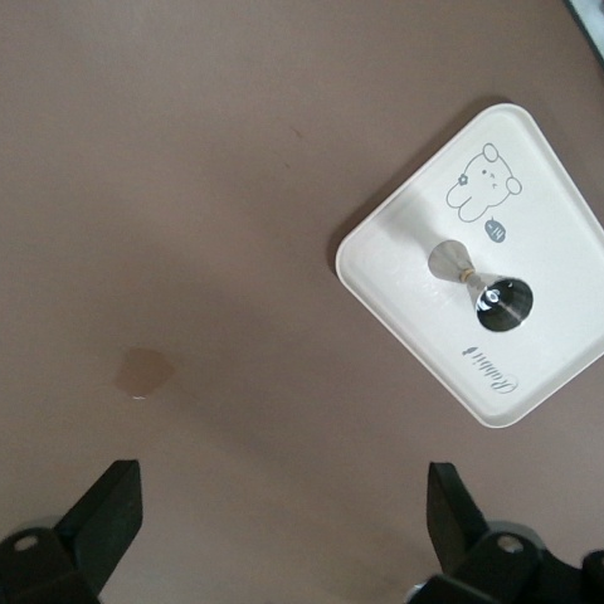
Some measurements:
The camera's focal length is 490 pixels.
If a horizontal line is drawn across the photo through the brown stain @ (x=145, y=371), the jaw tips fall below it.
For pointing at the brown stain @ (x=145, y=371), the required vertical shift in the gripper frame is down.
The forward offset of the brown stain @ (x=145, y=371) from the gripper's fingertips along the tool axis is 32 centimetres.
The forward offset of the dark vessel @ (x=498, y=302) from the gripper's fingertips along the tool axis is 22 centimetres.
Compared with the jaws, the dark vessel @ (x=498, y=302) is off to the right.
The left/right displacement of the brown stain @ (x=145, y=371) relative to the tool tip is 16 centimetres left.
